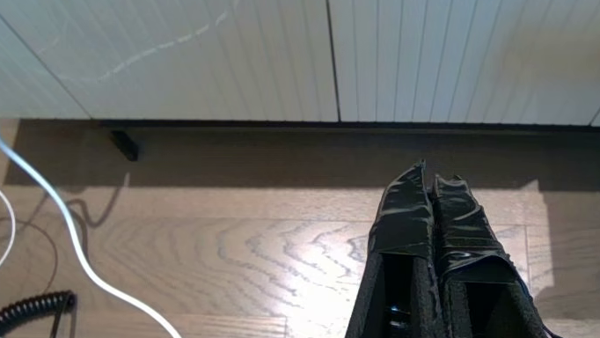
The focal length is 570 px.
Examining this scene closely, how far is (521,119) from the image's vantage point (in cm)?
65.7

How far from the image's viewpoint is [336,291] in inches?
29.23

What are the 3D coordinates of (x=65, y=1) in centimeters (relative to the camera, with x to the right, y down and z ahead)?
(-20.3, -14.5, 54.2)

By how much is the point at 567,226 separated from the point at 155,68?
55.1 cm

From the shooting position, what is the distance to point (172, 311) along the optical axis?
0.76 metres

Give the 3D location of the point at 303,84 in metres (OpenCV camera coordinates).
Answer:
(0.006, -0.090, 0.637)

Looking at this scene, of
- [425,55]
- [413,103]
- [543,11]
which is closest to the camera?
[543,11]

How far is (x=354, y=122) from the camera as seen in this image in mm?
747

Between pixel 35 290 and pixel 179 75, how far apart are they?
0.39 meters

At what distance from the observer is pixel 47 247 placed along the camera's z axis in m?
0.83

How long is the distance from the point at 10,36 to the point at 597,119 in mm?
631

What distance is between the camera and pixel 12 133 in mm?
909

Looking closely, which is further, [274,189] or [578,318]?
[274,189]

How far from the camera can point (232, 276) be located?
77.1 cm

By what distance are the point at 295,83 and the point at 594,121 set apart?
359 millimetres

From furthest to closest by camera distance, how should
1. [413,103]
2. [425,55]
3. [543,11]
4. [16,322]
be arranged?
[16,322] > [413,103] > [425,55] > [543,11]

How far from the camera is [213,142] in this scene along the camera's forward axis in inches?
33.80

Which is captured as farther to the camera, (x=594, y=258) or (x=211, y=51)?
(x=594, y=258)

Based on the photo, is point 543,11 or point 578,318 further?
point 578,318

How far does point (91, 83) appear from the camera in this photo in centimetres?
65.8

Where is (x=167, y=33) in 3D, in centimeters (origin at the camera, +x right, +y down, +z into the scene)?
(-12.2, -12.6, 57.1)

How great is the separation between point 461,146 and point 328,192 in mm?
201
